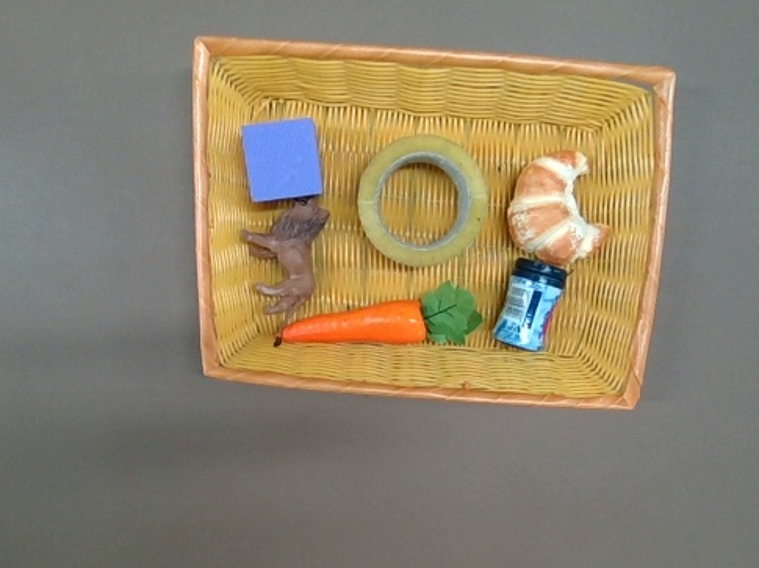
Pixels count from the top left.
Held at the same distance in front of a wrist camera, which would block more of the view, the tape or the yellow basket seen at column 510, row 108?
the yellow basket
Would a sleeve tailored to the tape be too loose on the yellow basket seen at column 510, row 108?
no
